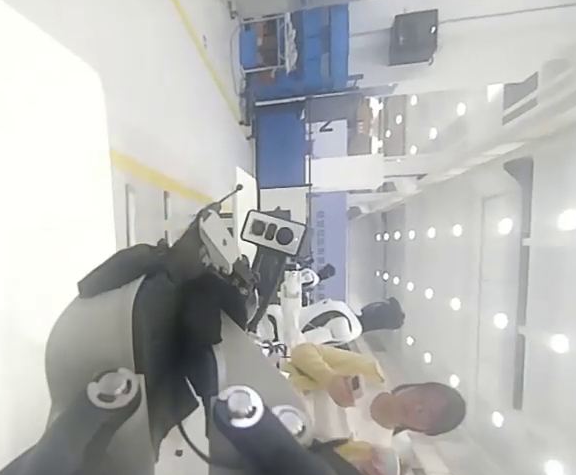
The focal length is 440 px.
- distance camera to the point at [297, 170]: 664 centimeters.
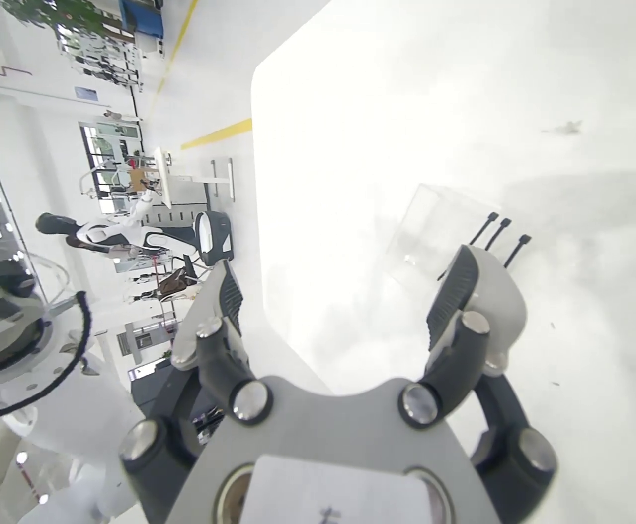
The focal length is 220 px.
- distance camera to the point at [314, 48]: 31 centimeters.
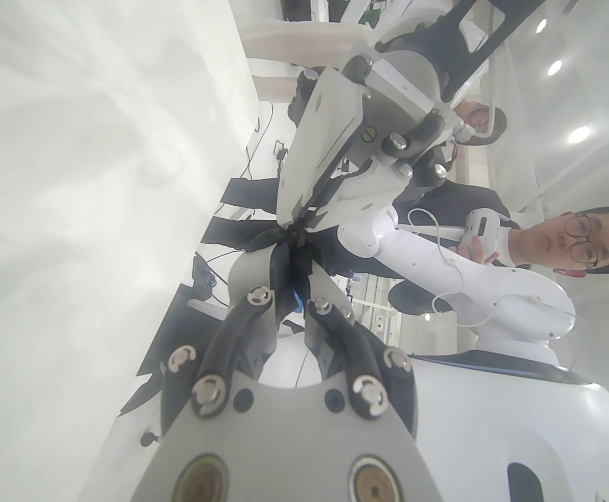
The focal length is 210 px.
- distance camera to the point at [539, 156]: 356 centimeters.
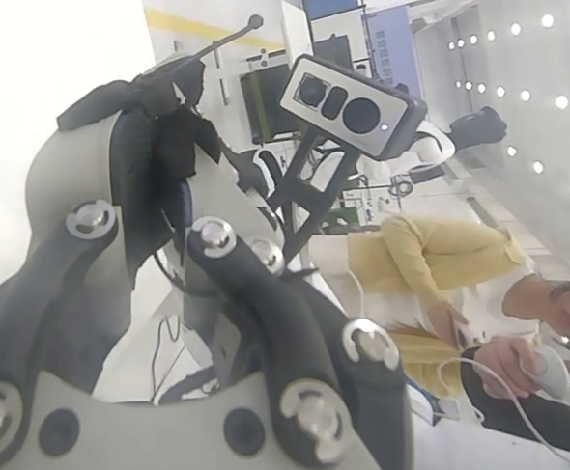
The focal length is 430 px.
- distance camera to the point at [475, 50]: 856 centimeters.
